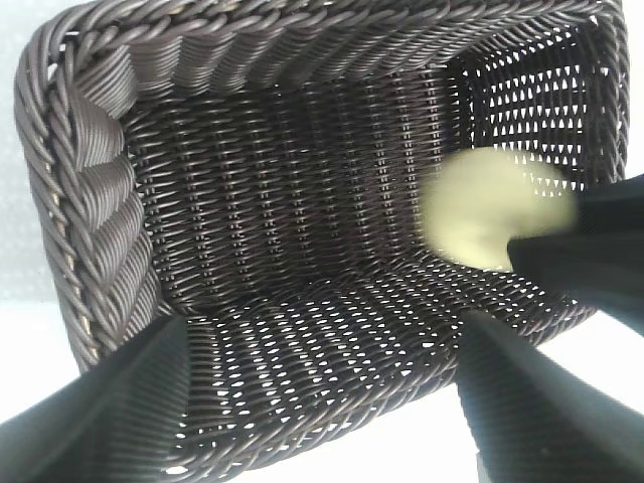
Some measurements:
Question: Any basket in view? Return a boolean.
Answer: true

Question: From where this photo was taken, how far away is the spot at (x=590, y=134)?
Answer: The depth is 29.0 cm.

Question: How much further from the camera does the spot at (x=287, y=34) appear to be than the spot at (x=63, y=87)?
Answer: The gap is 3.6 cm.

